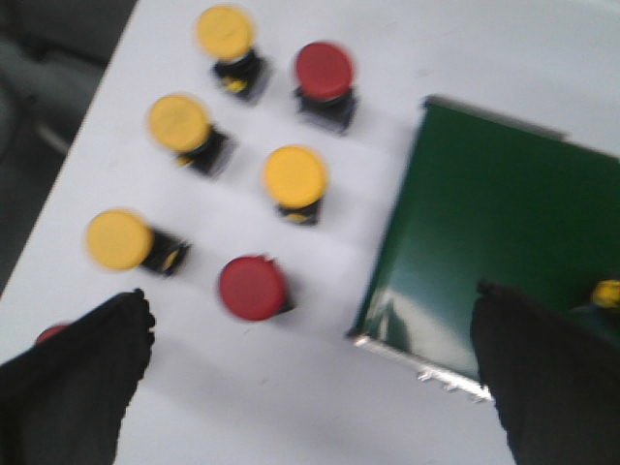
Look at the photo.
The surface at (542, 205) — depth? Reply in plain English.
In camera coordinates, the surface at (542, 205) has a depth of 27.0 centimetres.
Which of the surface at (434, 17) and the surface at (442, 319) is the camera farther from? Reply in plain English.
Seen from the camera, of the surface at (434, 17) and the surface at (442, 319) the further one is the surface at (434, 17).
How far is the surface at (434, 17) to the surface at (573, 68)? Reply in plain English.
The real-world distance between the surface at (434, 17) and the surface at (573, 68) is approximately 10.9 centimetres.
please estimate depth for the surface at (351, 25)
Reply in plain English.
Looking through the camera, the surface at (351, 25) is about 37.2 centimetres away.
